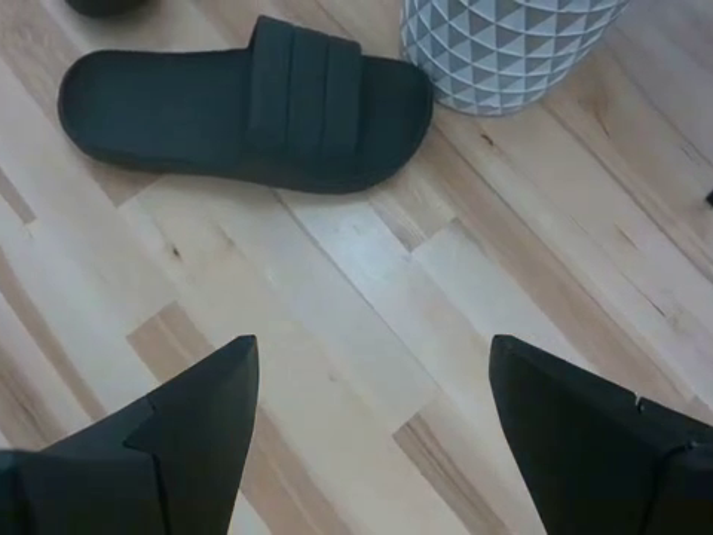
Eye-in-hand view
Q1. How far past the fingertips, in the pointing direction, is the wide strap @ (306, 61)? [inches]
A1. 8.6 in

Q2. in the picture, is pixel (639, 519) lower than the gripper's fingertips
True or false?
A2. True

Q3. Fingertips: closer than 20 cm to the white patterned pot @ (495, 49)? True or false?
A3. False

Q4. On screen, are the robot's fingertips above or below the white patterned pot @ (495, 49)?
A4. Below

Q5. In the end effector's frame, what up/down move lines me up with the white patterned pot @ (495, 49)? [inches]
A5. Up: 3.1 in

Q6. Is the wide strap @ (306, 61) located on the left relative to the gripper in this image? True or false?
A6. True

